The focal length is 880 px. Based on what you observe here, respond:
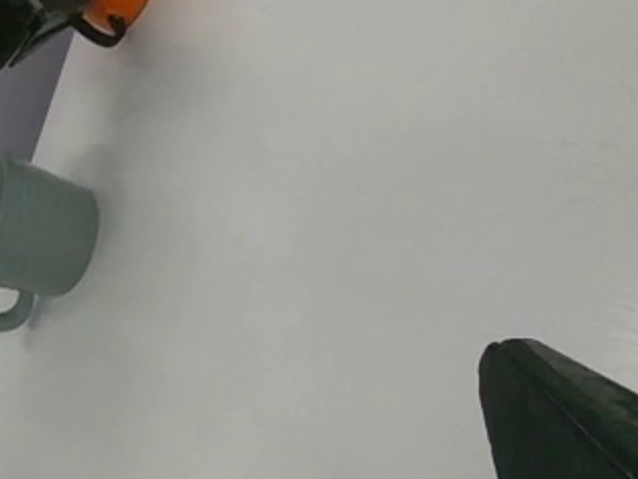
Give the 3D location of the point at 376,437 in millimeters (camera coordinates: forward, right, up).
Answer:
(418, 26, -93)

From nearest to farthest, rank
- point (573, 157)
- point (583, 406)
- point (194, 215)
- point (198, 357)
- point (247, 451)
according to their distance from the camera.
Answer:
point (583, 406), point (573, 157), point (247, 451), point (198, 357), point (194, 215)

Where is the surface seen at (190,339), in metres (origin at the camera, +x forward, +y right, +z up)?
(0.542, -0.081, -0.062)

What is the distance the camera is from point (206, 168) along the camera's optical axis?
580 millimetres

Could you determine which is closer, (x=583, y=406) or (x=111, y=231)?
(x=583, y=406)

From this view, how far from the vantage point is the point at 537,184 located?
1.288 ft

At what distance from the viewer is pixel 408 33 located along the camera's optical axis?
18.75 inches

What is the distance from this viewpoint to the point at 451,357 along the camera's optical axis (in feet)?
1.31

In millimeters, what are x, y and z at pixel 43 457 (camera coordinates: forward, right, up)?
(630, -203, -160)

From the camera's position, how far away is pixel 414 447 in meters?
0.40

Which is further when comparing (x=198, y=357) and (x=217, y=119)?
(x=217, y=119)

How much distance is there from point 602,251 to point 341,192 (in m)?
0.16

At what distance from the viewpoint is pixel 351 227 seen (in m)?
0.47

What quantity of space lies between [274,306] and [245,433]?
7.1 centimetres

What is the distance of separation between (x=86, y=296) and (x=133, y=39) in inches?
8.43

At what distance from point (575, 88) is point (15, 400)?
499 mm

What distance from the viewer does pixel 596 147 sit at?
14.85 inches

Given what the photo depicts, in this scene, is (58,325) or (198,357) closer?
(198,357)

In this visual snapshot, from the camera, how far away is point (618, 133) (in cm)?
37.2

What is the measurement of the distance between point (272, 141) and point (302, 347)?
13.7cm

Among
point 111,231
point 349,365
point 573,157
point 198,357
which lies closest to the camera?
point 573,157

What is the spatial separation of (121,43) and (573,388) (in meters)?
0.66

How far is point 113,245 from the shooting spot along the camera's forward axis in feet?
2.10
